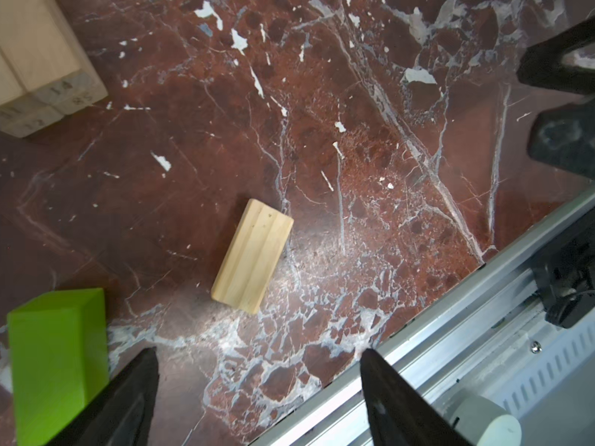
Q: Is the pale tan wood block near (x=257, y=245) less than 40 millimetres from the gripper's fingertips? Answer yes or no.
A: No
Q: how far is the hand from the lime-green block near (x=56, y=327) at the finger tips
A: Right now, the lime-green block near (x=56, y=327) is 98 millimetres from the gripper tips.
